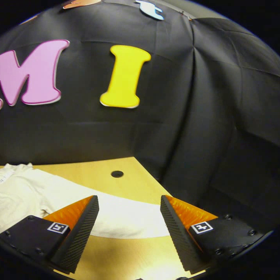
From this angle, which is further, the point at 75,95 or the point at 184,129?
the point at 184,129

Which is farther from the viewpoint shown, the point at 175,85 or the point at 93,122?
the point at 175,85

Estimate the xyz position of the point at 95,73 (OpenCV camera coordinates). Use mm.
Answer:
(-154, -273, 371)

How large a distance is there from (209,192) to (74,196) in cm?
59.2

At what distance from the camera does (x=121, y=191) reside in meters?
0.394

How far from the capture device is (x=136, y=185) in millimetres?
434

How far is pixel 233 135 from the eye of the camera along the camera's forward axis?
443 mm

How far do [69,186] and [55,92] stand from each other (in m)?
0.384

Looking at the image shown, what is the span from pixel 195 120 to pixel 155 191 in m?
0.414

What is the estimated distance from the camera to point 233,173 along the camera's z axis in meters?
0.417

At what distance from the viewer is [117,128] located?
0.532 metres

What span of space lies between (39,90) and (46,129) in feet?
0.574

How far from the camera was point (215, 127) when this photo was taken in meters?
0.506

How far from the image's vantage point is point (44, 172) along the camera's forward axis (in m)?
0.367

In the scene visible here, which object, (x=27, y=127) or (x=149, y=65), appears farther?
(x=149, y=65)

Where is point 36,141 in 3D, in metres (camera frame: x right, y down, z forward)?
(-0.417, 0.005, 0.378)

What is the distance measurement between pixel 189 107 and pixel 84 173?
0.611 m

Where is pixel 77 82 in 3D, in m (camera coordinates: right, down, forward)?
(-0.214, -0.233, 0.356)

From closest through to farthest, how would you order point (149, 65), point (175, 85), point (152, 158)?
1. point (149, 65)
2. point (175, 85)
3. point (152, 158)

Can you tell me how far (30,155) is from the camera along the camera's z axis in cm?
39.0

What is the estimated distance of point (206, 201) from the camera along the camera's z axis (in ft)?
1.621

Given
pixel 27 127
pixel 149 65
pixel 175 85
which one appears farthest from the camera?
pixel 175 85

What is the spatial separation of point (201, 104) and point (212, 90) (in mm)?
112
